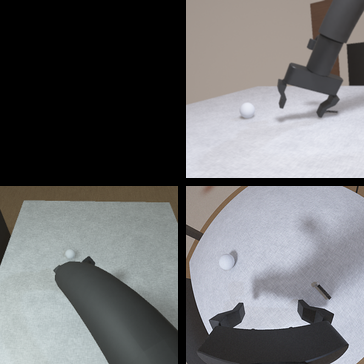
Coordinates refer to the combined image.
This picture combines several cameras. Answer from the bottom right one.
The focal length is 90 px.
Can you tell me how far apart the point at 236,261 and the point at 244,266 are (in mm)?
34

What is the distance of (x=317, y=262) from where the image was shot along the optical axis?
142 millimetres

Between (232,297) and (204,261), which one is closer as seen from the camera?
(232,297)

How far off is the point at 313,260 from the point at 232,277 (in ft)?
0.595

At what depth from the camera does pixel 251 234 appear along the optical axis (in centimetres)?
20.5

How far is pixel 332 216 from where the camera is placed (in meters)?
0.143

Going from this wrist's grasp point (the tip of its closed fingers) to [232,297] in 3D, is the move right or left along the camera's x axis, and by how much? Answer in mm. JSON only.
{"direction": "left", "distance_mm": 96}

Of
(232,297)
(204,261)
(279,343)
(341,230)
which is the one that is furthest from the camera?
(204,261)

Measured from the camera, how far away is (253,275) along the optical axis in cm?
17.9

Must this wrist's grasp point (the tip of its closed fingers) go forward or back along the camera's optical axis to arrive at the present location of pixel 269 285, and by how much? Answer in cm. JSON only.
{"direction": "forward", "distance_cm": 3.4}

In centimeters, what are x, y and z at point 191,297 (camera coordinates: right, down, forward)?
(-52.2, 14.5, 36.0)

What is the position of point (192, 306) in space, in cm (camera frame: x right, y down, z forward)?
(-47.9, 18.7, 33.0)

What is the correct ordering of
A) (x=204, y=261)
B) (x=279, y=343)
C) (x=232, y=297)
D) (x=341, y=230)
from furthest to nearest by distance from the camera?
(x=204, y=261), (x=232, y=297), (x=341, y=230), (x=279, y=343)

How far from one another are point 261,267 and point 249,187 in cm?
51.9

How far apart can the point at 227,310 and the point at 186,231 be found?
8.440ft

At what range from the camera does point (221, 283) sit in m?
0.210

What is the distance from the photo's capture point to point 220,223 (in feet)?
0.959

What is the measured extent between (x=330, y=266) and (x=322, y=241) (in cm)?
5.2

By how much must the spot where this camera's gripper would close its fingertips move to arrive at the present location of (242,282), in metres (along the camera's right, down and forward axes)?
(-0.065, -0.035, 0.055)

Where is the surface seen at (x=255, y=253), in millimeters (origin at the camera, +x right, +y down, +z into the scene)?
(-42, -48, 188)

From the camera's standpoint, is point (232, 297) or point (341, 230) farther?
point (232, 297)

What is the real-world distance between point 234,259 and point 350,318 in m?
0.273

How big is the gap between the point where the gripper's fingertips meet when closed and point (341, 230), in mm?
209

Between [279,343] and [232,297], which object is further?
[232,297]

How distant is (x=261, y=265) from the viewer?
17.7 cm

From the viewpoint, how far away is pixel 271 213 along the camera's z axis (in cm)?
19.8

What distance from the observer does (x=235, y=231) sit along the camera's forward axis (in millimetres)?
231
